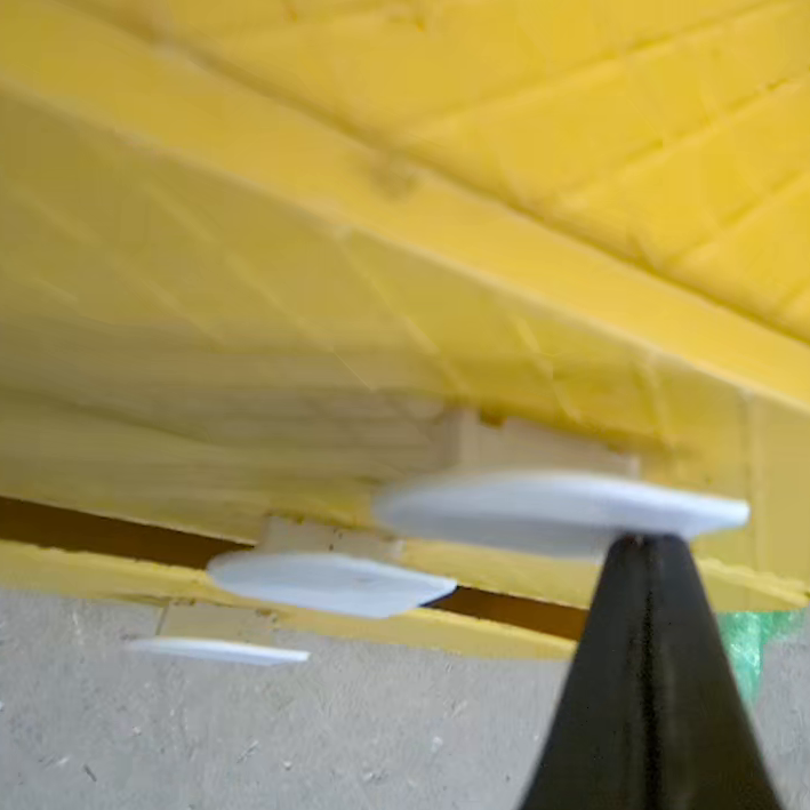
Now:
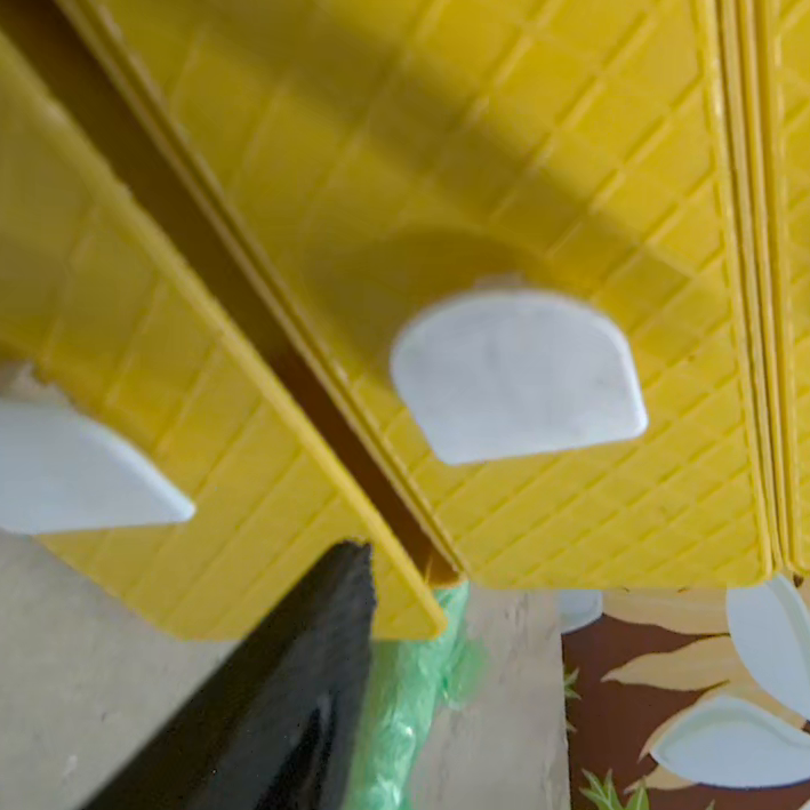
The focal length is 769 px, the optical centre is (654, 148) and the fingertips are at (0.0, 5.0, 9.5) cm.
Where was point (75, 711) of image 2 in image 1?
[426, 709]
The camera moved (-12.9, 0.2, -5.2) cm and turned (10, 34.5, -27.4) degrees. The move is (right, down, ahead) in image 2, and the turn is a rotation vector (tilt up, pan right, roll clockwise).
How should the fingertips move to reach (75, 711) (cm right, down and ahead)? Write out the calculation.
In image 1: (426, 709)
Lens distortion: small
Without the rotation = (426, 709) rotated by (-10, -34.5, 27.4) degrees = (-1176, 1032)
Shift in x = -1176 − 75 = -1251 px
Pixels from centre = -1176 − 654 = -1830 px
Depth = (focal length × move right − pixels from centre × move ahead) / shift = (769 × (-12.9) − (-1830) × (-5.2)) / (-1251) = (-9920.1 − 9516) / (-1251) = -19436.1 / (-1251) = 15.5 cm
Right of the camera ≈ -11.7 cm
Down from the camera ≈ 10.7 cm
From the fingertips = (right, down, depth) − fingertips = (-11.7, 10.7, 15.5) − (0.0, 5.0, 9.5) = (-11.7, 5.7, 6.0) cm
Between the fingers? no
